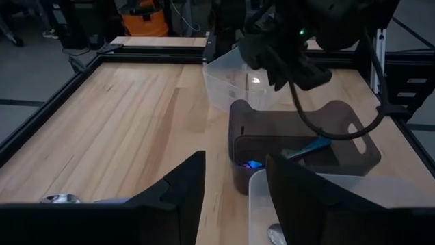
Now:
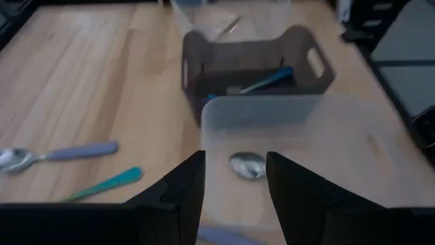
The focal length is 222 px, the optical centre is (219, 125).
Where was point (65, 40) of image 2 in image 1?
[119, 93]
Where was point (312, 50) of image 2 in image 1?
[352, 124]
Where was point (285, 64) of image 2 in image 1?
[323, 134]
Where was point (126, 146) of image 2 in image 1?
hidden
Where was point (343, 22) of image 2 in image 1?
[378, 94]
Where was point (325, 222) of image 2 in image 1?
on the gripper
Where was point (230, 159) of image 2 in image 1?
[269, 228]
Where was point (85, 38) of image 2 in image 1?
[136, 93]
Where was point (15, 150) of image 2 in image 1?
[67, 197]
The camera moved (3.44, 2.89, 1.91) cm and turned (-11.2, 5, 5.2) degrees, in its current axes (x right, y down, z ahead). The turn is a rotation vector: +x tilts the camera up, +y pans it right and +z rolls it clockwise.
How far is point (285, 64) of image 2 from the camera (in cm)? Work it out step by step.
Same point in image 1: (323, 134)
Lens distortion: small
With the camera's turn undone = (323, 134) rotated by (11.2, -5, -5.2) degrees = (300, 82)
Parallax in y = 82 - 64 = 18 px
Pixels from centre = 82 - 125 = -43 px
Depth = (focal length * move down - pixels from centre * move ahead) / parallax = (222 * 2.89 - (-43) * 1.91) / 18 = (641.58 - (-82.13)) / 18 = 723.71 / 18 = 40.2 cm
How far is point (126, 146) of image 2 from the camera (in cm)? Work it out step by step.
Same point in image 1: hidden, so can't triangulate
Depth ~ 32.1 cm
